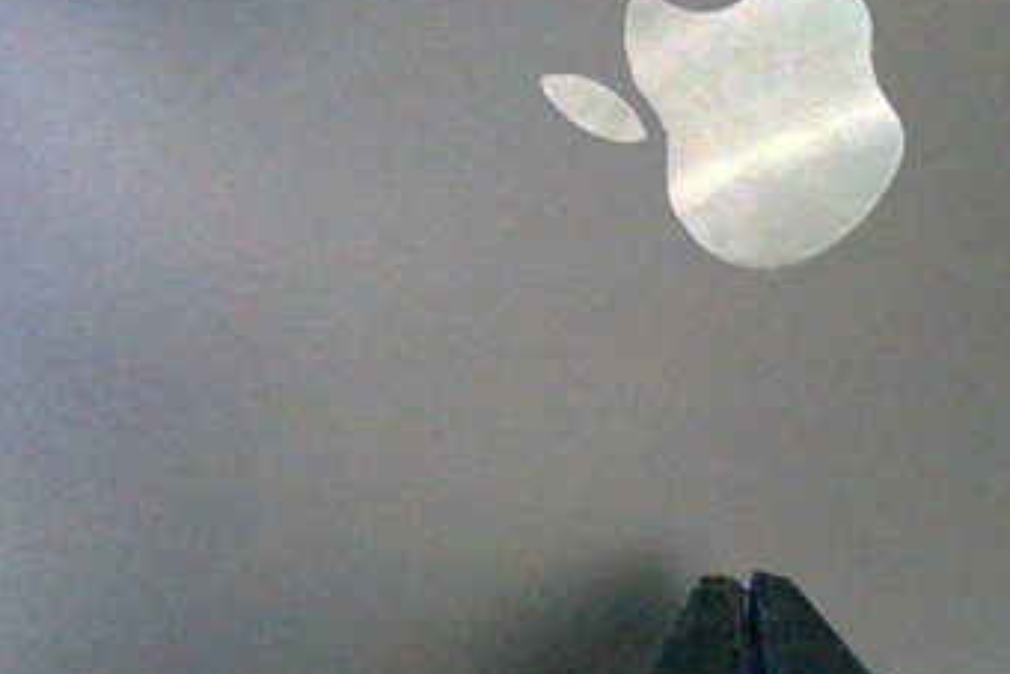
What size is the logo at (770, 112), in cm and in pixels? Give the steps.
Real span ≈ 2.7 cm
Edges: (738, 0), (811, 254)
Apparent span = sqrt((811 - 738)^2 + (254 - 0)^2) = 264 px
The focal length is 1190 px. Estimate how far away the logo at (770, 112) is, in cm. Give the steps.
Distance from the camera = focal length * real span / apparent span = 1190 * 2.7 / 264 = 12.2 cm
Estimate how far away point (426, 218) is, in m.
0.102
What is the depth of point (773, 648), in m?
0.086
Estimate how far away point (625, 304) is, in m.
0.110
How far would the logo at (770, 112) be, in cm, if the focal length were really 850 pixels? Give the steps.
Distance from the camera = focal length * real span / apparent span = 850 * 2.7 / 264 = 8.7 cm
